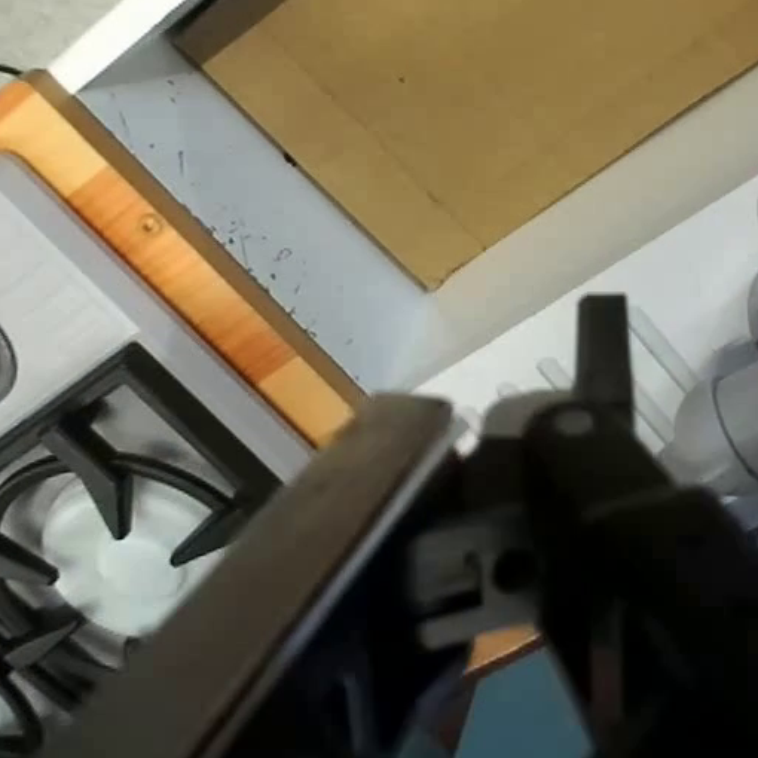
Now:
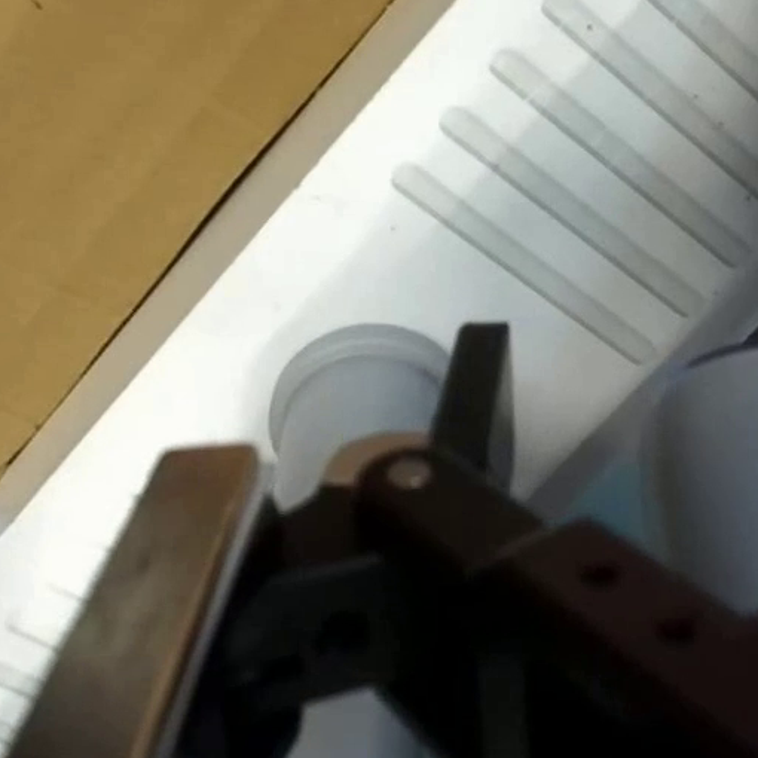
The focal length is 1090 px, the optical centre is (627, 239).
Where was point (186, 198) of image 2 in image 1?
[663, 101]
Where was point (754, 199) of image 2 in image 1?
out of view
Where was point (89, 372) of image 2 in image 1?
[544, 217]
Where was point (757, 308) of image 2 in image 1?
out of view
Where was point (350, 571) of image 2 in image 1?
on the gripper
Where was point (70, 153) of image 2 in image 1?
[594, 44]
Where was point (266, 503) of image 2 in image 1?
on the gripper
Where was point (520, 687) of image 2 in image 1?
on the gripper
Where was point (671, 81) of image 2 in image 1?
out of view
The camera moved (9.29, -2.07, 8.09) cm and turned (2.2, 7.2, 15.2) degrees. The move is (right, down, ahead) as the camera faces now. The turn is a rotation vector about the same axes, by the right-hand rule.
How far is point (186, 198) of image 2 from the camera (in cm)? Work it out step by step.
In image 1: (663, 101)
Lens distortion: small
Without the rotation = (663, 101) rotated by (-2.2, -7.2, -15.2) degrees = (495, 156)
Parallax in x = 495 - 186 = 309 px
Pixels from centre = 495 - 627 = -132 px
Depth = (focal length * move right - pixels from centre * move ahead) / parallax = (1090 * 9.29 - (-132) * 8.09) / 309 = (10126.1 - (-1067.88)) / 309 = 11193.98 / 309 = 36.2 cm
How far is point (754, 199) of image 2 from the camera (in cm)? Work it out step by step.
In image 1: out of view, so can't triangulate
Depth by eye ≈ 27.9 cm
